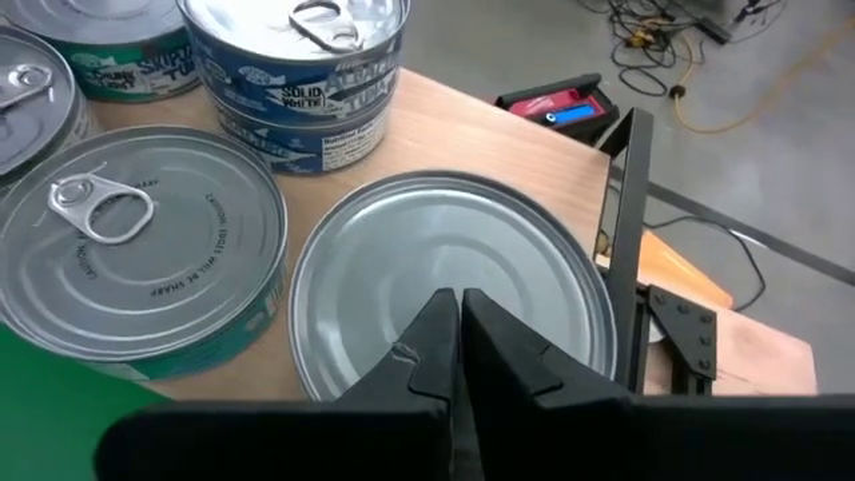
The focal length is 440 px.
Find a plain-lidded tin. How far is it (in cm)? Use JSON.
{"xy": [140, 294], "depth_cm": 12.6}
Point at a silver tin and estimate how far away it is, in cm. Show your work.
Pixel: (315, 148)
Edges: (231, 136), (380, 138)
Size in the image = √((380 - 231)² + (138 - 136)²) = 149 px
True size ≈ 6.4 cm
Depth = focal length × true size / size in the image = 440 × 6.4 / 149 = 18.9 cm
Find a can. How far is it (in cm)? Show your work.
Pixel: (295, 78)
Edges: (199, 62), (397, 62)
Size in the image = 397 - 199 = 198 px
True size ≈ 7.2 cm
Depth = focal length × true size / size in the image = 440 × 7.2 / 198 = 16.0 cm
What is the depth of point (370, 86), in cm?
16.6
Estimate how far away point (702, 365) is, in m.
0.330
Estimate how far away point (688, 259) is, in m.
1.514
